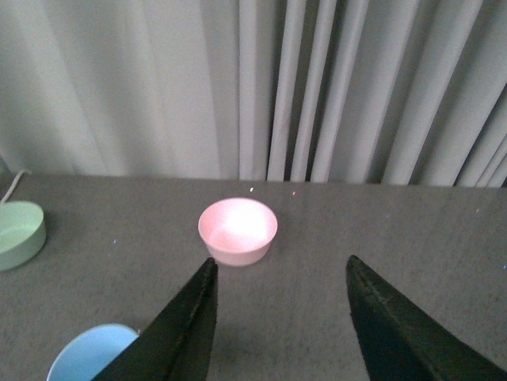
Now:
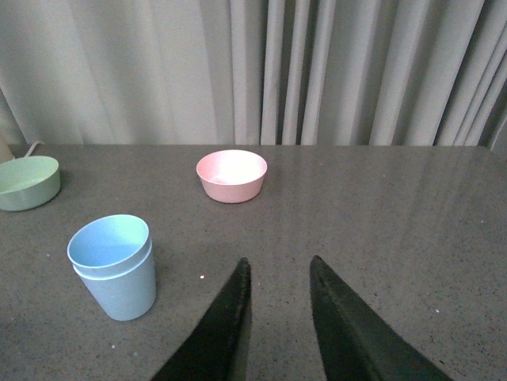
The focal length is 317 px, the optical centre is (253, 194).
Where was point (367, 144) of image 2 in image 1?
[381, 180]
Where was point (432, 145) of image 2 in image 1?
[452, 185]
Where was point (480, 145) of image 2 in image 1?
[504, 187]
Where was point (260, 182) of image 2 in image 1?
[269, 243]
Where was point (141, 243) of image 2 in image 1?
hidden
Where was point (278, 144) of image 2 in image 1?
[286, 179]
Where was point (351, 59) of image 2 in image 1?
[372, 96]
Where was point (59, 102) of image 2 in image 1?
[45, 130]
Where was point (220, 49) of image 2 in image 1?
[226, 82]
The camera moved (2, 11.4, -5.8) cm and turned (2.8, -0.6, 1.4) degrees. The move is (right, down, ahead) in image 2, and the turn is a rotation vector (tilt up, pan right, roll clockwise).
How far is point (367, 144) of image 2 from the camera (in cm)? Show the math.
Match in image 1: (381, 180)
Lens distortion: small
With the camera's turn undone = (381, 180) rotated by (-2.8, 0.6, -1.4) degrees = (385, 192)
Parallax in y = 192 - 144 = 48 px
Pixels from centre = 192 - 194 = -2 px
Depth = (focal length * move down - pixels from centre * move ahead) / parallax = (317 * 11.4 - (-2) * (-5.8)) / 48 = (3613.8 - 11.6) / 48 = 3602.2 / 48 = 75.0 cm
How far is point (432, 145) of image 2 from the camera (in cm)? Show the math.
Match in image 1: (452, 185)
Lens distortion: small
With the camera's turn undone = (452, 185) rotated by (-2.8, 0.6, -1.4) degrees = (456, 196)
Parallax in y = 196 - 145 = 51 px
Pixels from centre = 196 - 194 = 2 px
Depth = (focal length * move down - pixels from centre * move ahead) / parallax = (317 * 11.4 - 2 * (-5.8)) / 51 = (3613.8 - (-11.6)) / 51 = 3625.4 / 51 = 71.1 cm
